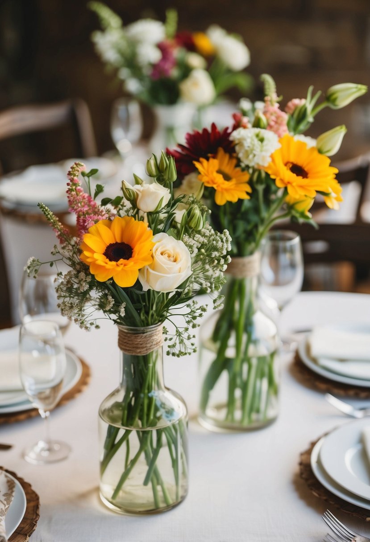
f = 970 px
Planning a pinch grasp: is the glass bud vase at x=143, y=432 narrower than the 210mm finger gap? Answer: Yes.
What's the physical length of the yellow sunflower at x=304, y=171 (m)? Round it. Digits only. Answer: 0.09
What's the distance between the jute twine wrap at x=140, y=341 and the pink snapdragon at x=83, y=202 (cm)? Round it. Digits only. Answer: 16
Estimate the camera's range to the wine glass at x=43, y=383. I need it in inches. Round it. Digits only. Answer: 46
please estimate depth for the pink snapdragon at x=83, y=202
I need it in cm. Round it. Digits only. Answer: 102
